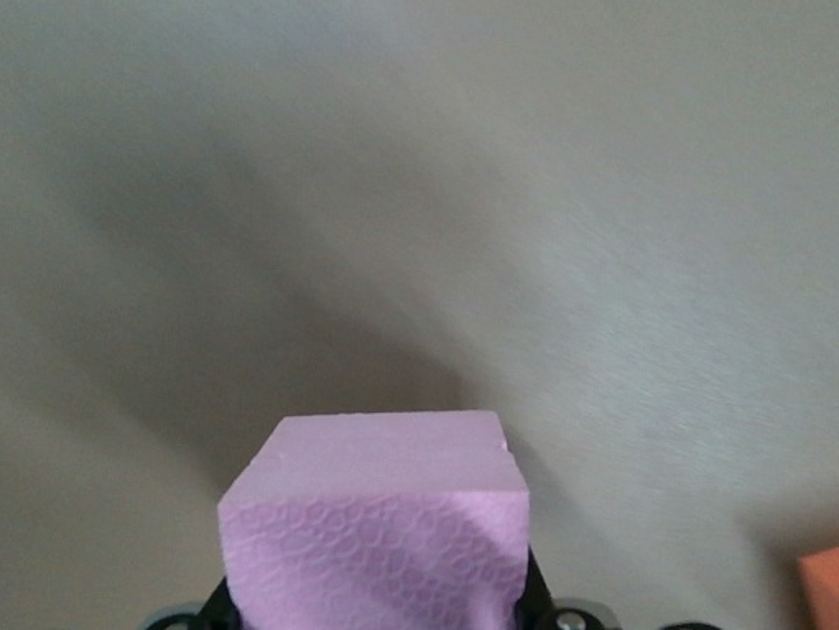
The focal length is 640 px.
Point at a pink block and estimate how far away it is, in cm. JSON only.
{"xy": [374, 528], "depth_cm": 11.7}
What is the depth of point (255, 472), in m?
0.130
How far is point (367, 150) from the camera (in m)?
0.191
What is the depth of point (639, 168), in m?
0.190
